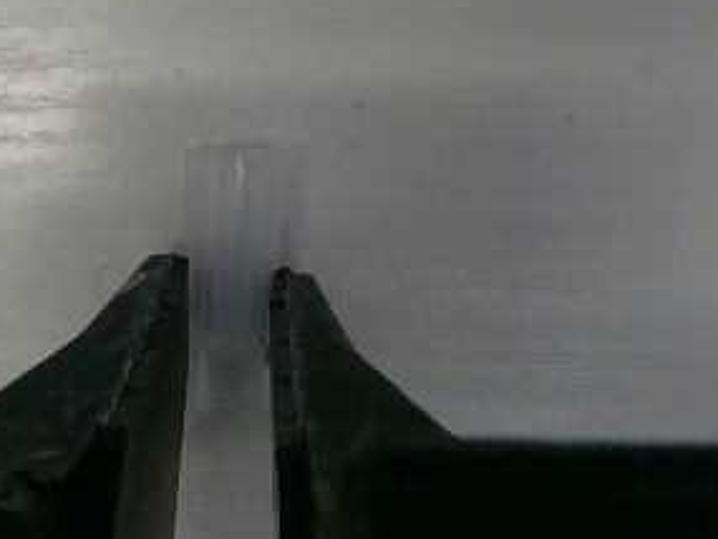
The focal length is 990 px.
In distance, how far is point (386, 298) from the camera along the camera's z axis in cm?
15.4

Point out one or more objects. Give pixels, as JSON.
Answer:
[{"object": "small clear cap", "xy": [240, 197]}]

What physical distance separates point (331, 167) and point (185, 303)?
3.0cm

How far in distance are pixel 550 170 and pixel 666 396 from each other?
1.64 inches

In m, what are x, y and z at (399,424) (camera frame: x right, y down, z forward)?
(0.003, 0.013, 0.089)

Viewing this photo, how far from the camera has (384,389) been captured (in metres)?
0.098

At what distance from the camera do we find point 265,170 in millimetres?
147

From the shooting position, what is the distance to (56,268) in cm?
14.5

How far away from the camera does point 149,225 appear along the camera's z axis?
0.479ft

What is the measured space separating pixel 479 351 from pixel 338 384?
6.3 cm

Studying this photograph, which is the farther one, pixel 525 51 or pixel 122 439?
pixel 525 51

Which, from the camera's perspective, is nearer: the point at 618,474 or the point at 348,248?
the point at 618,474

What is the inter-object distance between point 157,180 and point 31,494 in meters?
0.088

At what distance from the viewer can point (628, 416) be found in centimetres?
16.4

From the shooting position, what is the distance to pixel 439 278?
15.4cm

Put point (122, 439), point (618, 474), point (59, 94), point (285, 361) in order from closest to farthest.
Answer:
1. point (618, 474)
2. point (122, 439)
3. point (285, 361)
4. point (59, 94)

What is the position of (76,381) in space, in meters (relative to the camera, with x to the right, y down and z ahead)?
(-0.027, 0.011, 0.095)

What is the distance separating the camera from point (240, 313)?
0.150m
